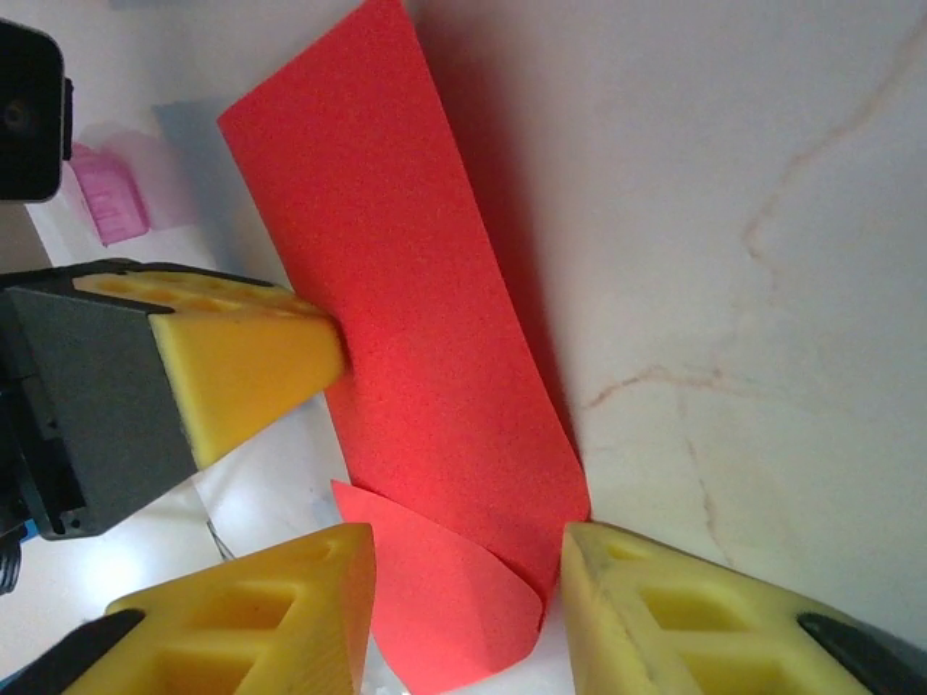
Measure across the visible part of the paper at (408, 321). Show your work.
Physical size ≈ 13.5 cm
Endpoints: (323, 37), (512, 664)
Apparent size = √((512 - 323)² + (664 - 37)²) = 655 px
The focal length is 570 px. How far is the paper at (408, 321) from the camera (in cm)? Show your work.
Depth = focal length × physical size / apparent size = 570 × 13.5 / 655 = 11.7 cm
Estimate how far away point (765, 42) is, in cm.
4.8
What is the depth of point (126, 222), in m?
0.276
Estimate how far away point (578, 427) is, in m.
0.086
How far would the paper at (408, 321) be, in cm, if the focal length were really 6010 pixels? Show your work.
Depth = focal length × physical size / apparent size = 6010 × 13.5 / 655 = 123.9 cm
